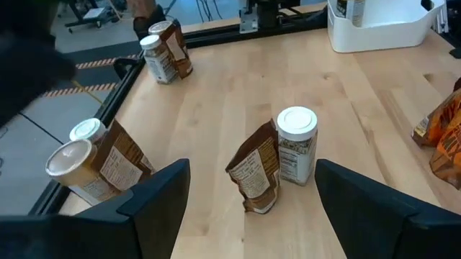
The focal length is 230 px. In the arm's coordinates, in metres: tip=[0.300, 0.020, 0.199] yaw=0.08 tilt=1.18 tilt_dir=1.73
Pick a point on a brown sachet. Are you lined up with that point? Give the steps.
Brown sachet: pixel (252, 168)
Going straight down, the gripper lands: below the picture
Offset right in the picture ≈ -0.010 m
Offset up in the picture ≈ 0.091 m
Picture right, in the arm's axes = (cos(yaw), sin(yaw)) = (cos(0.08), sin(0.08)) = (0.997, 0.080)
Picture up, in the arm's axes = (-sin(yaw), cos(yaw)) = (-0.080, 0.997)
Move = offset right × picture right + offset up × picture up = -0.010 × (0.997, 0.080) + 0.091 × (-0.080, 0.997) = (-0.017, 0.090) m
New position = tip + move = (0.300, 0.020) + (-0.017, 0.090) = (0.283, 0.110) m
Length of the move = √((-0.017)² + 0.090²) = 0.092 m
Lined up (within 0.02 m)? 0.092 ≥ 0.02, so no
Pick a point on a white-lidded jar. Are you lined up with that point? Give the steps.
White-lidded jar: pixel (297, 119)
Going straight down, the gripper lands: below the picture
Offset right in the picture ≈ 0.047 m
Offset up in the picture ≈ 0.136 m
Picture right, in the arm's axes = (cos(yaw), sin(yaw)) = (cos(0.08), sin(0.08)) = (0.997, 0.080)
Picture up, in the arm's axes = (-sin(yaw), cos(yaw)) = (-0.080, 0.997)
Move = offset right × picture right + offset up × picture up = 0.047 × (0.997, 0.080) + 0.136 × (-0.080, 0.997) = (0.036, 0.139) m
New position = tip + move = (0.300, 0.020) + (0.036, 0.139) = (0.336, 0.159) m
Length of the move = √(0.036² + 0.139²) = 0.144 m
Lined up (within 0.02 m)? 0.144 ≥ 0.02, so no
